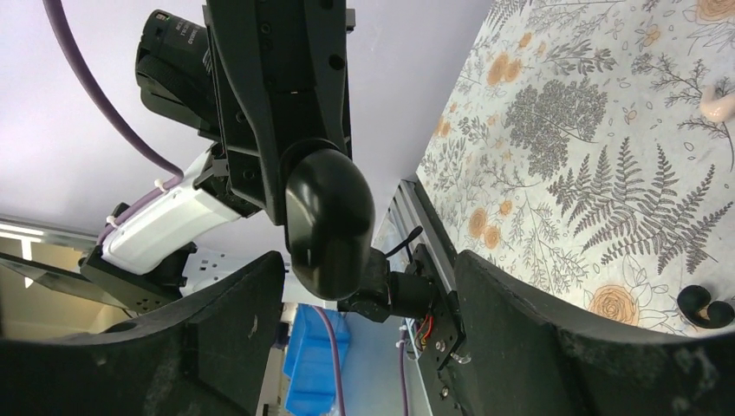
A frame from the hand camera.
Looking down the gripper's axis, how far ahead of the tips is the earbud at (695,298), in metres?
0.022 m
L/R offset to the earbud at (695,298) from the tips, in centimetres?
19.7 cm right
